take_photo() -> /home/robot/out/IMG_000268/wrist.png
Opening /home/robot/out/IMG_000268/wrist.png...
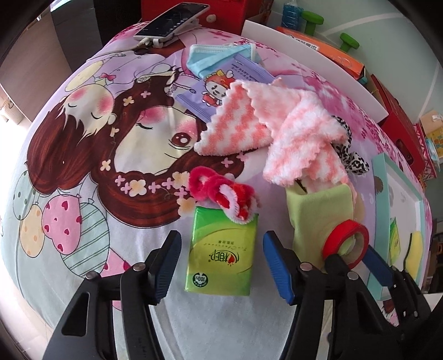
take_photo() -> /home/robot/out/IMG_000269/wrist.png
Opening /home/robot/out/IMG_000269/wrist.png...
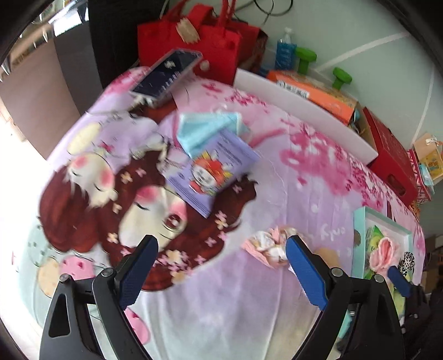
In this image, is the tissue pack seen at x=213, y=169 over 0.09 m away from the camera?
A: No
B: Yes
B
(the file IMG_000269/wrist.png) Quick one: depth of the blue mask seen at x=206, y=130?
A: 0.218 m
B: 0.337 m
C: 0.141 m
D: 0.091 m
A
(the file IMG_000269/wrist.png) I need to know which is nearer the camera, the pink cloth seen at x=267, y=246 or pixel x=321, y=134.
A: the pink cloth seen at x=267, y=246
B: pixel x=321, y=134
A
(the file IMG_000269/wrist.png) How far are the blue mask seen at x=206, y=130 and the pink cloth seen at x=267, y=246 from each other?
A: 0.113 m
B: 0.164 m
B
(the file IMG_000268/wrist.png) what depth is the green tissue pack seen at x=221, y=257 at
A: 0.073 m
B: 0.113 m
B
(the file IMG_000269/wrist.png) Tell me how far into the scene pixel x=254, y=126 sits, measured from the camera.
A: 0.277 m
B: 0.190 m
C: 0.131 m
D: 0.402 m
A
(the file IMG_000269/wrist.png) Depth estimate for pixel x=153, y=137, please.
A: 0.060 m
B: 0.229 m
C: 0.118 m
B
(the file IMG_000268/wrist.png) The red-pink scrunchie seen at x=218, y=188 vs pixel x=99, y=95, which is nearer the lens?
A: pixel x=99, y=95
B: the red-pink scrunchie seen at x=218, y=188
B
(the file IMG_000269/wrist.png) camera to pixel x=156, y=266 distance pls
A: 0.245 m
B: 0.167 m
B
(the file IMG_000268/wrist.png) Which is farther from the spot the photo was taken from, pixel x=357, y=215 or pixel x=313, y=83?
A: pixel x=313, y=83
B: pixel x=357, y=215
A
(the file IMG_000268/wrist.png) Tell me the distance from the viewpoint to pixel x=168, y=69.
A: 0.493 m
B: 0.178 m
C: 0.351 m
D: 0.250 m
B
